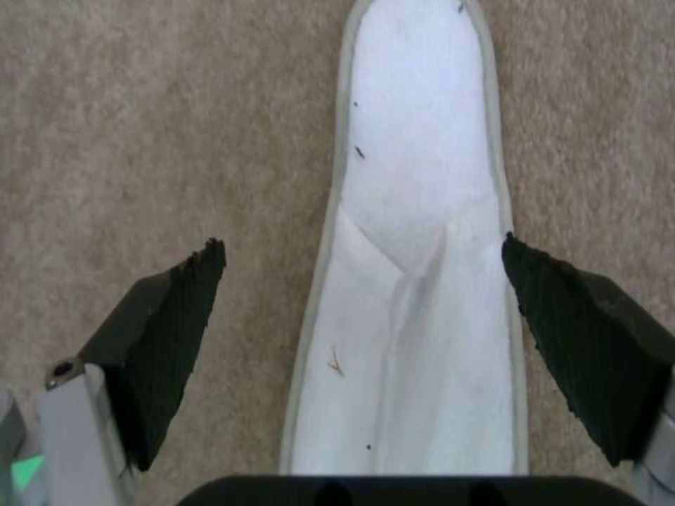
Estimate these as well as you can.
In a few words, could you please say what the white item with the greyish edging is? A white slipper
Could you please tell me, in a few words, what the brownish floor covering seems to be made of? Carpet fibres
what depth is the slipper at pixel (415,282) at 6.0 inches
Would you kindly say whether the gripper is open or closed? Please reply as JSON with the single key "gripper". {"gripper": "open"}
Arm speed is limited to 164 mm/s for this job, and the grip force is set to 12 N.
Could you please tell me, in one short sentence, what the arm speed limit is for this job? The arm speed limit is 164 mm/s.
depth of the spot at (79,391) 2.5 inches
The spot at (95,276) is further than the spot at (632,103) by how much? 1.6 inches
